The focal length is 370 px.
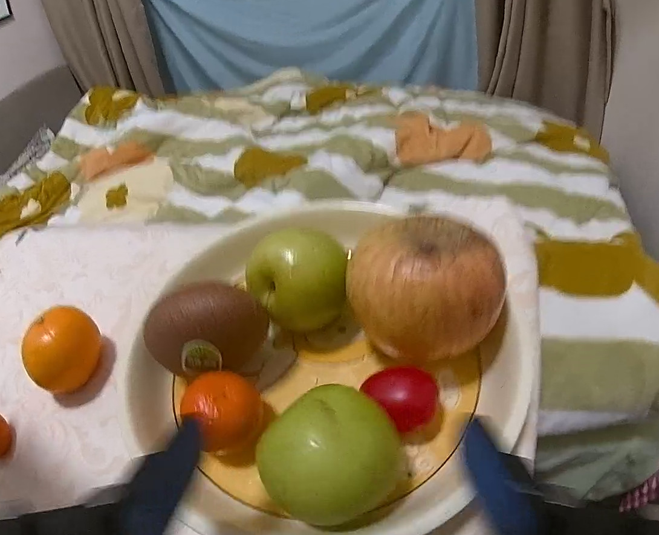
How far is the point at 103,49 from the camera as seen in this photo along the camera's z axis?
1167 mm

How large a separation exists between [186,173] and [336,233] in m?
0.62

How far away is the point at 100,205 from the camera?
0.73 metres

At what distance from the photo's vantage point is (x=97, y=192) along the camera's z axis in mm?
763

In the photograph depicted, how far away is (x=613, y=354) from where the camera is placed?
280mm

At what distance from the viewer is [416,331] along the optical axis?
141 mm

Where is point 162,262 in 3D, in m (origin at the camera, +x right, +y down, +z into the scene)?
(-0.133, -0.007, 0.276)

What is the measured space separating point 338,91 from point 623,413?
3.477ft

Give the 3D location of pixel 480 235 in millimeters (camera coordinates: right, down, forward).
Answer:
(65, -15, 151)

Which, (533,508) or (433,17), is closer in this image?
(533,508)

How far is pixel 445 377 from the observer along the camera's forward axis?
16.7cm

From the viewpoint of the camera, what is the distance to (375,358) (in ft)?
0.60

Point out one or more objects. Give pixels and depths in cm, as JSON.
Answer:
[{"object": "small green apple", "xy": [298, 279], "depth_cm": 17.0}, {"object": "cream plate", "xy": [159, 394], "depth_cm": 16.8}, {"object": "large green apple", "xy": [329, 454], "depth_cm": 8.6}, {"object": "kiwi", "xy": [205, 327], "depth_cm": 15.2}, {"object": "reddish apple", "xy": [425, 288], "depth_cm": 13.5}, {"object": "red tomato", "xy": [401, 397], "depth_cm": 14.0}]

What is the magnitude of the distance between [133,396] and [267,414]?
0.07 meters

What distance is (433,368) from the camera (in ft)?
0.56

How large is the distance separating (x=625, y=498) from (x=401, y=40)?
1493 millimetres

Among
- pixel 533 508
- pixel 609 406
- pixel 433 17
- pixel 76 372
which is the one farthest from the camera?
pixel 433 17

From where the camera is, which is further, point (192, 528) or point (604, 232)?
point (604, 232)
